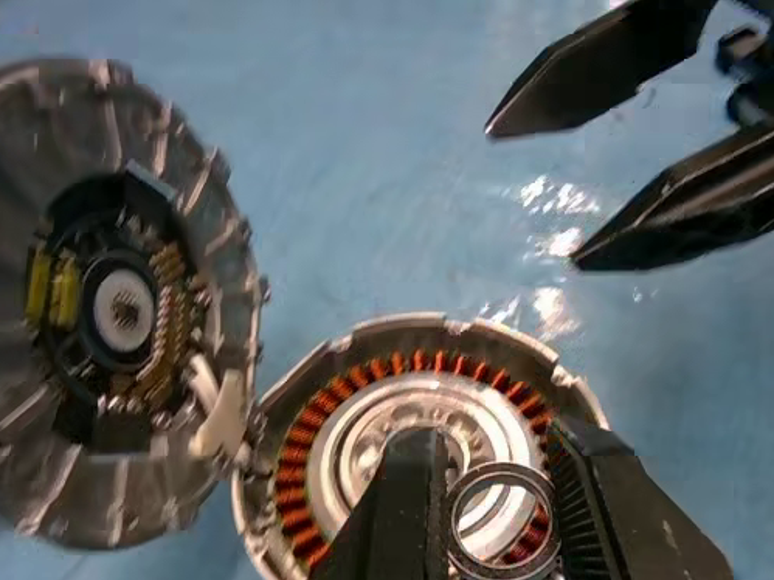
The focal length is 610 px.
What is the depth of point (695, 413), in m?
0.205
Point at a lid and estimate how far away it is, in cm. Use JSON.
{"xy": [100, 348], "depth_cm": 12.2}
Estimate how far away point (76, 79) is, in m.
0.108
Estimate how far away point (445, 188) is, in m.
0.284
